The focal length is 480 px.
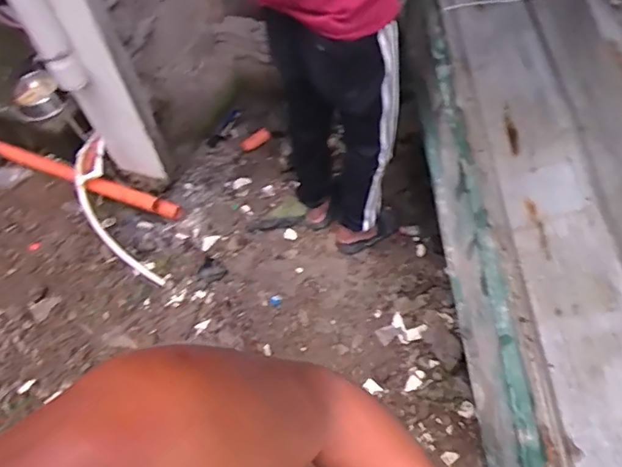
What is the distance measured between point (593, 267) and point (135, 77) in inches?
54.91

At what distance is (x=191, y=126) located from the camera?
1960 mm

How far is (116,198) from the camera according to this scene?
1.822 meters

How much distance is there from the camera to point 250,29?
6.753 feet

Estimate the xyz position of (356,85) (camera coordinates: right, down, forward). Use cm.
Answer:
(10.0, -32.1, 104.9)

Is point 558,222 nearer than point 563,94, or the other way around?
point 558,222

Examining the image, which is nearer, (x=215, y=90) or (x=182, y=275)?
(x=182, y=275)

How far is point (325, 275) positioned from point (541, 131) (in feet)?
2.525

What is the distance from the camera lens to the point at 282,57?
114.0cm

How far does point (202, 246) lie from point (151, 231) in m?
0.248

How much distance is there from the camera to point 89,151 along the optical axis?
1.843m

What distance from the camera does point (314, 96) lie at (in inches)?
48.21

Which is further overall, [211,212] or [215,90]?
[215,90]

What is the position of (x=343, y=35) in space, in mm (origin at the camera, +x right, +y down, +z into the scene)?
(63, -386, 940)

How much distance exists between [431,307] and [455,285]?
1.469 feet

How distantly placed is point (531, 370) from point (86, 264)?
151.5 centimetres

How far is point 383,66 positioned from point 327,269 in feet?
2.435

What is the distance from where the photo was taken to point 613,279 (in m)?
1.095

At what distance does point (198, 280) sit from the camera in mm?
1653

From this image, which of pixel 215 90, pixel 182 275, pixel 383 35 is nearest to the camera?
pixel 383 35

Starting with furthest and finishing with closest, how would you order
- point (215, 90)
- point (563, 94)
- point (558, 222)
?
point (215, 90), point (563, 94), point (558, 222)

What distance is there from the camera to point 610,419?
104.9cm

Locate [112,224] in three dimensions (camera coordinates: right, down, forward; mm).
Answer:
(-774, -37, 1875)
